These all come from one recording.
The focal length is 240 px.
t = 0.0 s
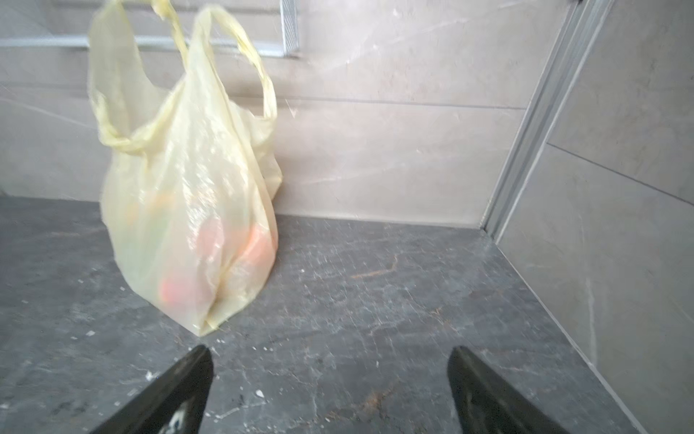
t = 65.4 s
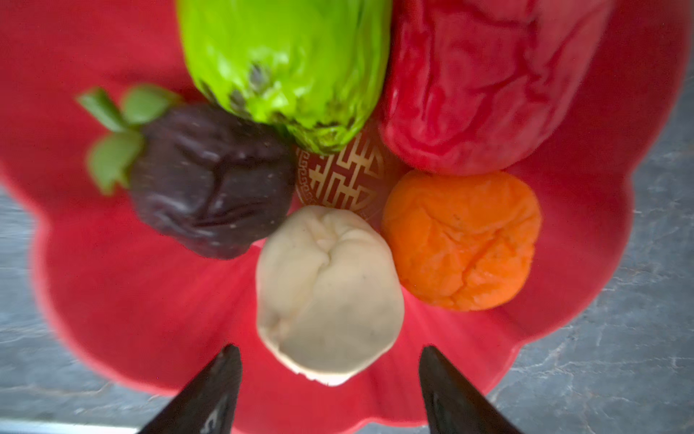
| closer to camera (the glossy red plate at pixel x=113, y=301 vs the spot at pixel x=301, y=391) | The glossy red plate at pixel x=113, y=301. |
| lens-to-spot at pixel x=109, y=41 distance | 86 mm. |
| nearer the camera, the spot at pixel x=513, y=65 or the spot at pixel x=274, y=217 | The spot at pixel x=513, y=65. |
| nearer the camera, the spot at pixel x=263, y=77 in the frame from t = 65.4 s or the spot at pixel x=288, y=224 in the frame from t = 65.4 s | The spot at pixel x=263, y=77 in the frame from t = 65.4 s. |
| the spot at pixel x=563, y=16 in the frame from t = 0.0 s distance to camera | 384 mm. |
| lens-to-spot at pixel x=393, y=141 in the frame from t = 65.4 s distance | 95 mm. |
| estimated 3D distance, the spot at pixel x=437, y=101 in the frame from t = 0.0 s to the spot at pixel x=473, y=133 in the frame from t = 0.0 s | 95 mm. |
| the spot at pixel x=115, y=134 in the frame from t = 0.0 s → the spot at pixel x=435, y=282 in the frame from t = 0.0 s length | 497 mm. |
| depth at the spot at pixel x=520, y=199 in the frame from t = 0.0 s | 474 mm. |
